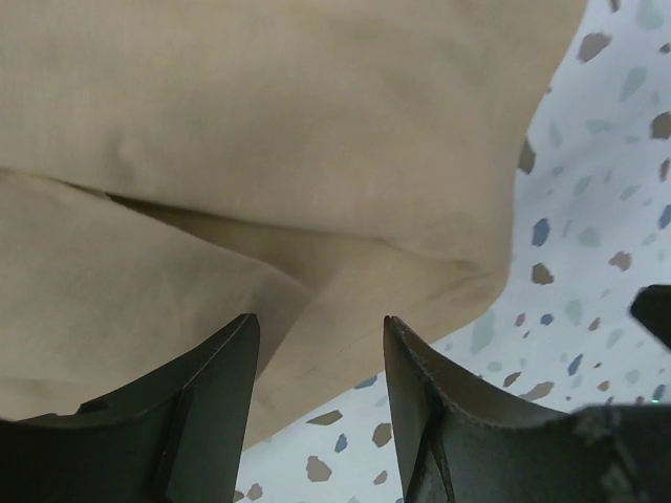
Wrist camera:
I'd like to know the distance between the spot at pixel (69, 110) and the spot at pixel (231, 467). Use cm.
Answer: My estimate is 11.1 cm.
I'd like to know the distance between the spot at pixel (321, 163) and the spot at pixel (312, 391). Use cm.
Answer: My estimate is 11.3 cm.
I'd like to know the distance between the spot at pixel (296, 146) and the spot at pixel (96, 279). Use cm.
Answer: My estimate is 8.0 cm.
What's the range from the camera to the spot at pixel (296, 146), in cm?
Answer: It's 14.5 cm away.
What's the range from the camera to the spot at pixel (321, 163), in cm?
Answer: 15.0 cm, roughly.
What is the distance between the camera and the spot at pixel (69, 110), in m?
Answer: 0.118 m.
